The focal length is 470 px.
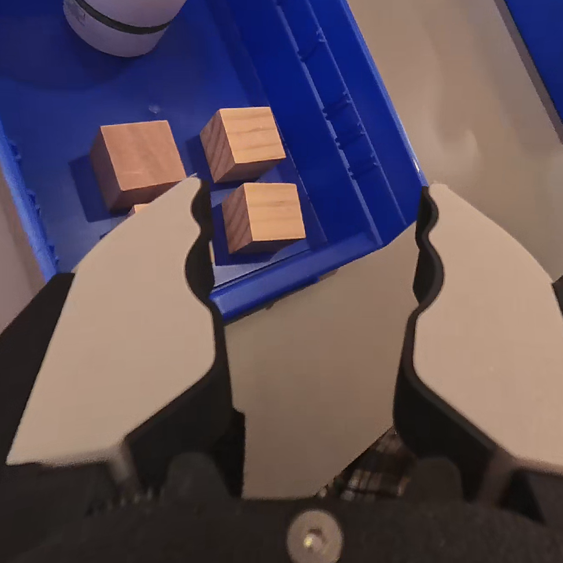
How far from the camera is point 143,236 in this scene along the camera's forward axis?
0.102 metres

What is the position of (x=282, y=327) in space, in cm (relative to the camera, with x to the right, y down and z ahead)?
(0.2, 2.9, 33.3)

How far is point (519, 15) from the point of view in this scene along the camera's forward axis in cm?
56.9

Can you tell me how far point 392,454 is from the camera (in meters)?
0.435

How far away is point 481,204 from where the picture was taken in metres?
0.465

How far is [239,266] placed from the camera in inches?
12.80

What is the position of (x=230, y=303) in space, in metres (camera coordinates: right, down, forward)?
(-0.026, 0.009, 0.262)

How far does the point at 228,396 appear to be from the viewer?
0.079 meters

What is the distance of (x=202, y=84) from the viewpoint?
335 mm

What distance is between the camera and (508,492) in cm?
6.5

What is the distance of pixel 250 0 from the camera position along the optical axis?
1.104 feet
